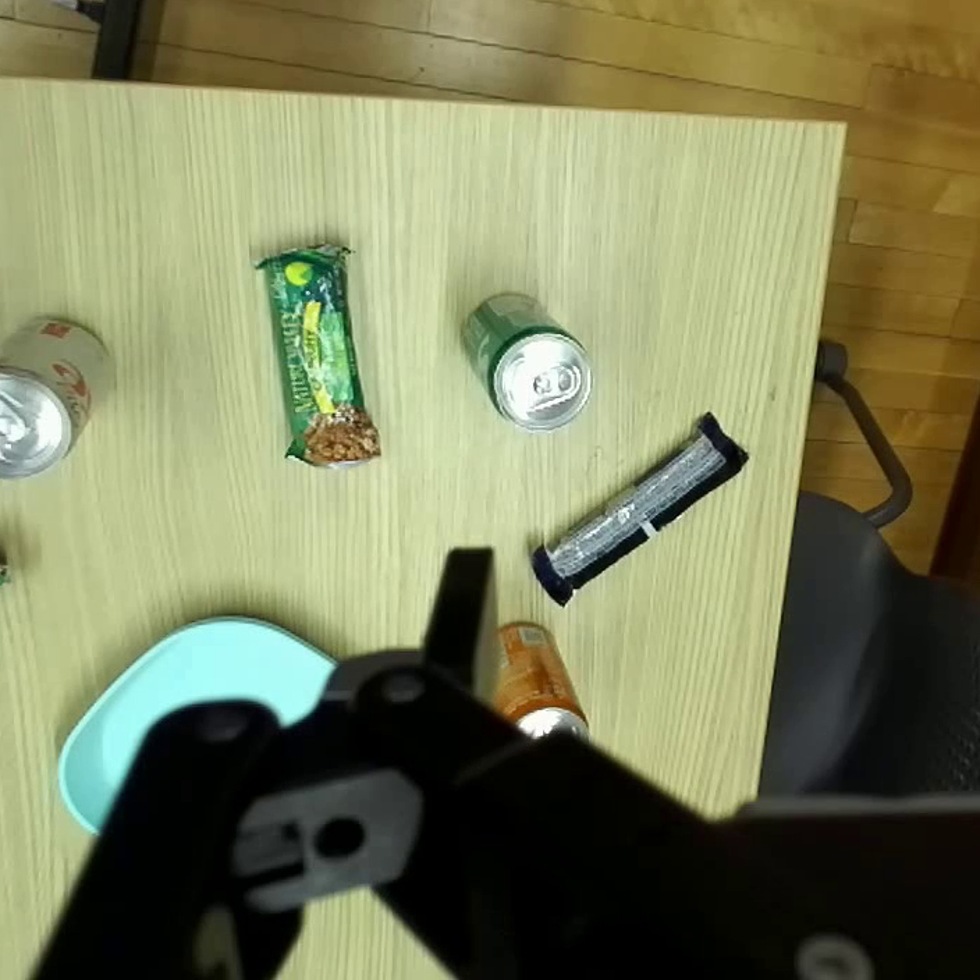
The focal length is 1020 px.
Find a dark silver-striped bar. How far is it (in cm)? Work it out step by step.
Pixel: (642, 510)
Edge pixels: (542, 586), (728, 438)
Span in pixels = sqrt((728 - 542)^2 + (586 - 438)^2) = 238 px
True span ≈ 15.8 cm
Depth = focal length * true span / span in pixels = 1020 * 15.8 / 238 = 67.7 cm
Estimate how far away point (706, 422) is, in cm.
67.5
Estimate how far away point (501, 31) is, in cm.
113.2
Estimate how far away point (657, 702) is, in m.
0.757
